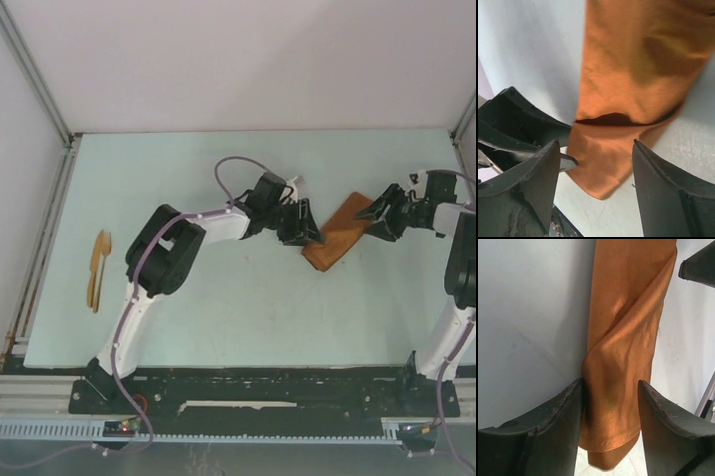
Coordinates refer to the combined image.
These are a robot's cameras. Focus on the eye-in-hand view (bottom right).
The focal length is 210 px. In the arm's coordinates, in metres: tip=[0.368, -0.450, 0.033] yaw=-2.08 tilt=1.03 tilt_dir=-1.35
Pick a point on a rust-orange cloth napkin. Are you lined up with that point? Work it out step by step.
Rust-orange cloth napkin: pixel (624, 313)
Going straight down, the gripper lands at: (608, 383)
Offset right in the picture ≈ 0.009 m
Offset up in the picture ≈ 0.048 m
Picture right, in the arm's axes = (cos(yaw), sin(yaw)) = (cos(-2.08), sin(-2.08)) = (-0.487, -0.873)
Picture up, in the arm's axes = (-sin(yaw), cos(yaw)) = (0.873, -0.487)
Move = offset right × picture right + offset up × picture up = 0.009 × (-0.487, -0.873) + 0.048 × (0.873, -0.487) = (0.038, -0.031) m
Goal = tip + move = (0.368, -0.450) + (0.038, -0.031) = (0.406, -0.481) m
Distance to move = √(0.038² + (-0.031)²) = 0.049 m
Lined up (within 0.02 m)? 0.049 ≥ 0.02, so no
